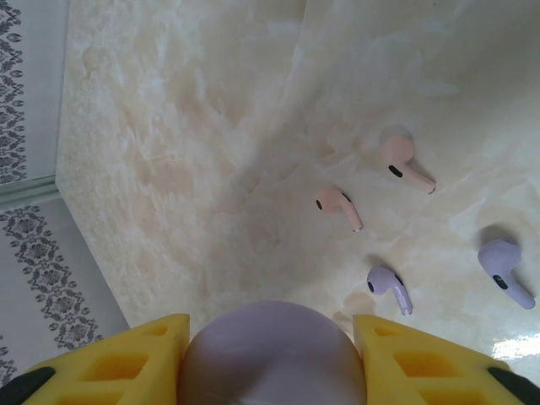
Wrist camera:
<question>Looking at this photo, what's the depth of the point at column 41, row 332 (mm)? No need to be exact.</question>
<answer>595 mm</answer>
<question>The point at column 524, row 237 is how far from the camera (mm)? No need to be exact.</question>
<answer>142 mm</answer>
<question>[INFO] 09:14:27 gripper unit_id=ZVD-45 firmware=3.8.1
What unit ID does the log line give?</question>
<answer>ZVD-45</answer>
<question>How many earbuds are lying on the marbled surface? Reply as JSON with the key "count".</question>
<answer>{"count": 4}</answer>
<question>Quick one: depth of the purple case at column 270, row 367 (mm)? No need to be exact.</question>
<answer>73 mm</answer>
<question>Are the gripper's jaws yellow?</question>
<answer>Yes, they are yellow.</answer>
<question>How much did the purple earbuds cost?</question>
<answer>The photo can't show what the purple earbuds cost.</answer>
